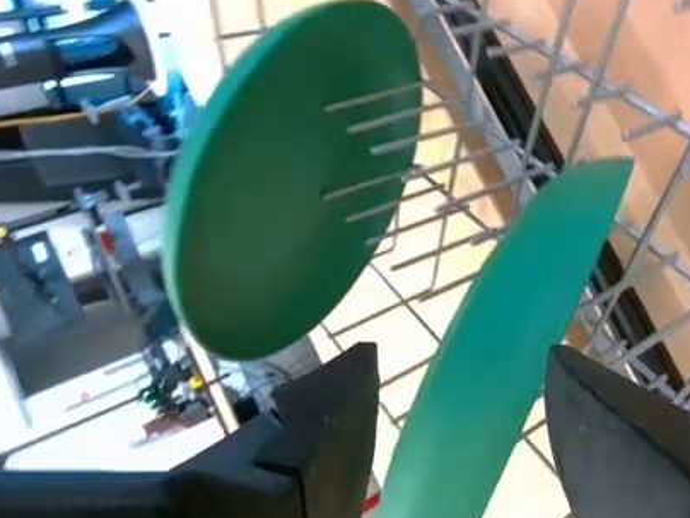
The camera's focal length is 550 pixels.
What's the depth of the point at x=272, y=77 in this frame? 306 mm
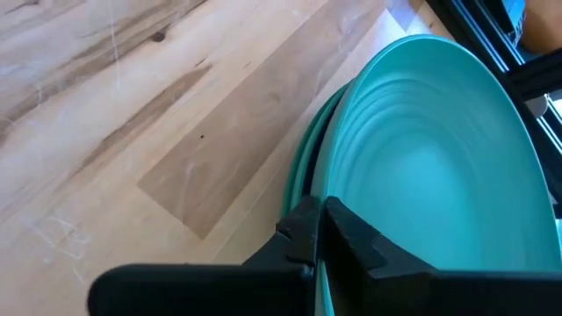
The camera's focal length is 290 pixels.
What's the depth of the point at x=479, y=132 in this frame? 223 mm
